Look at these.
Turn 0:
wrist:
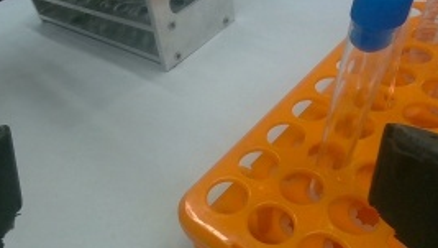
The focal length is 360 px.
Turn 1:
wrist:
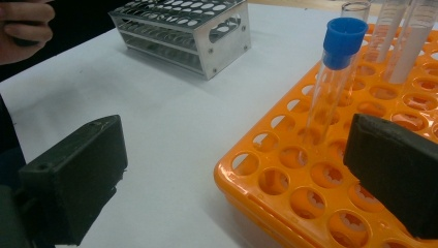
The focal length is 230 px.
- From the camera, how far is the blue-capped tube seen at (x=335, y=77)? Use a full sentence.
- The distance between the camera and the blue-capped tube seen at (x=335, y=77) comes out to 0.111m.
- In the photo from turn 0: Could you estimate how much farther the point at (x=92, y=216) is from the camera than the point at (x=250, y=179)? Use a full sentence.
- Compared with the point at (x=250, y=179), the point at (x=92, y=216) is farther from the lens by 0.053m.
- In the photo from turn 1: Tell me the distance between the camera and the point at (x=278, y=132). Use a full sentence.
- The point at (x=278, y=132) lies at roughly 0.163m from the camera.
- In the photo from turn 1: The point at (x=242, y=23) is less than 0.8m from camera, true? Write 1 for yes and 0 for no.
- 1
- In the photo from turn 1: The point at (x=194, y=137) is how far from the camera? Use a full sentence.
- The picture puts the point at (x=194, y=137) at a depth of 0.246m.
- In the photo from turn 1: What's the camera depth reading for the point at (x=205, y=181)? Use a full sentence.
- The point at (x=205, y=181) sits 0.204m from the camera.
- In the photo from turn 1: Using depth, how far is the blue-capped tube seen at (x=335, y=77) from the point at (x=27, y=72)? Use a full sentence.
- The distance from the blue-capped tube seen at (x=335, y=77) to the point at (x=27, y=72) is 0.589m.
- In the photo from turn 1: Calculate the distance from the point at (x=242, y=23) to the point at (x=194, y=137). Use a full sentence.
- The vector from the point at (x=242, y=23) to the point at (x=194, y=137) has a length of 0.186m.
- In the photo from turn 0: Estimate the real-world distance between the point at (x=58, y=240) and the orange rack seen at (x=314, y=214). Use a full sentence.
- As the crow flies, the point at (x=58, y=240) to the orange rack seen at (x=314, y=214) is 0.151m.
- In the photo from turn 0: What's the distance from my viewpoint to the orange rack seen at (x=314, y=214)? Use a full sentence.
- The range from the camera to the orange rack seen at (x=314, y=214) is 0.147m.
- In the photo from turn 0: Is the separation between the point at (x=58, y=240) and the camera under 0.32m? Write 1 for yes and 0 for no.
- 1
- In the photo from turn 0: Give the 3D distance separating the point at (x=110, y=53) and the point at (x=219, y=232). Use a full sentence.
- The 3D distance between the point at (x=110, y=53) and the point at (x=219, y=232) comes to 0.271m.
